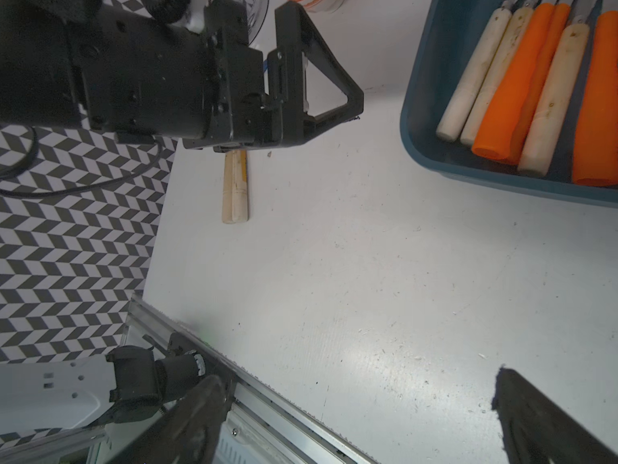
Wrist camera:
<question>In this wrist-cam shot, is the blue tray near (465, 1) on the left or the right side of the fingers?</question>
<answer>right</answer>
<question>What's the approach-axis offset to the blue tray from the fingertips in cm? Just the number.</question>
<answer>29.2</answer>
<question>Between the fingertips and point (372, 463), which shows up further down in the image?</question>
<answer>point (372, 463)</answer>
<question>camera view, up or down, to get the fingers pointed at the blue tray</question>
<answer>up</answer>
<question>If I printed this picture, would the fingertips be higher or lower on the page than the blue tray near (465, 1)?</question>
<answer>lower</answer>
